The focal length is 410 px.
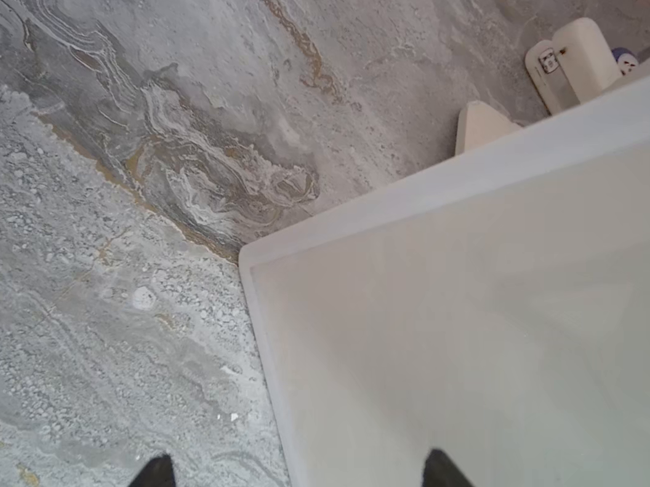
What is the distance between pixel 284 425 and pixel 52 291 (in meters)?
0.122

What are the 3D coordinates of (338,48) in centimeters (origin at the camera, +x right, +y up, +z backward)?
(0.7, 11.0, -24.9)

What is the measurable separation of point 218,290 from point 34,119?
0.113 m

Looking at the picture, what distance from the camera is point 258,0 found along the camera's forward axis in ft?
0.762

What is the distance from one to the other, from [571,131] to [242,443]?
7.26 inches

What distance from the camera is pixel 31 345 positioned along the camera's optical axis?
0.563 ft

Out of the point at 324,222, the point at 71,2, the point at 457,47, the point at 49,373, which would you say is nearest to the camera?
the point at 324,222

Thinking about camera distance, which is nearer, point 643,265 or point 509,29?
point 643,265

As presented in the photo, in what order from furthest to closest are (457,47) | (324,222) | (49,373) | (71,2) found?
1. (457,47)
2. (71,2)
3. (49,373)
4. (324,222)

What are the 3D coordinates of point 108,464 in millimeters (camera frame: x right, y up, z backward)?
(-96, -92, -178)

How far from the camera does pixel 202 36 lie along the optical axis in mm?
217

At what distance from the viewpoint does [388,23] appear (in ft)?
0.872

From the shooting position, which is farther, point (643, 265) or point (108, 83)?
point (108, 83)

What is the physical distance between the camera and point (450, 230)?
0.374 ft

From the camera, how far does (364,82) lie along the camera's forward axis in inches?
9.98

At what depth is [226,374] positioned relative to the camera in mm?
202

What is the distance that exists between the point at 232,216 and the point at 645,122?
171 mm

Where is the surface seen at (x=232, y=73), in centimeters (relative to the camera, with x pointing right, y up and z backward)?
(-5.1, 8.7, -22.1)

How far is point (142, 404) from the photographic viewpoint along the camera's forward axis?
0.611 feet

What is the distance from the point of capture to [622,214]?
85 mm

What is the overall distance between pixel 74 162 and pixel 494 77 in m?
0.270

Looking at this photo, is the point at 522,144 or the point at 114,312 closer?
the point at 522,144

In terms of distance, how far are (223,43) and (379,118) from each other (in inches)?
3.91
